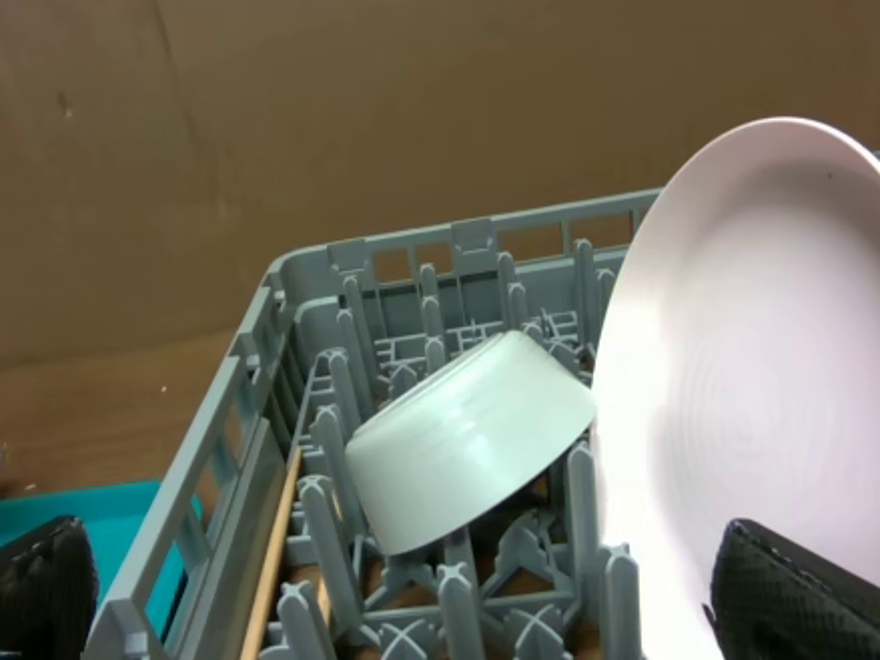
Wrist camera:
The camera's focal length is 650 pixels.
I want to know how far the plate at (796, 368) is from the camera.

Approx. 210 mm.

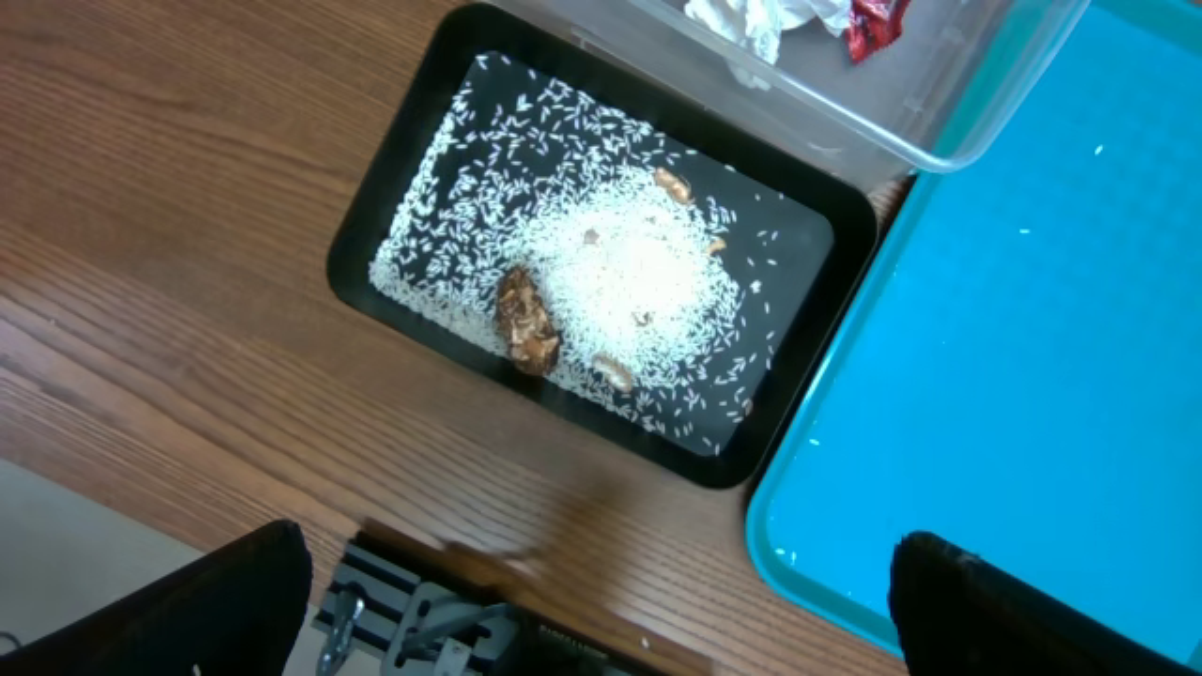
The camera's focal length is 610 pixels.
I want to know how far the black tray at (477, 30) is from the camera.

Approx. 354 mm.

